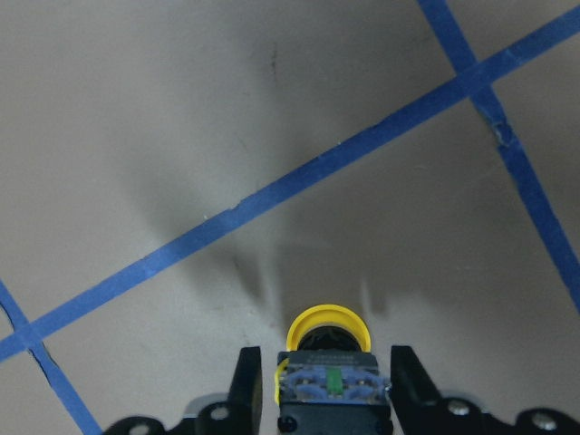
Query: What's the camera's distance to pixel [218, 375]?
Result: 20.7 cm
Query: What's the straight distance from pixel [120, 331] over to pixel [446, 362]?
Result: 15.8 cm
Query: Pixel [456, 46] is how far from the camera?
Result: 18.0 cm
Query: Checking: how far is pixel [563, 292] from pixel [218, 375]?
Result: 16.7 cm
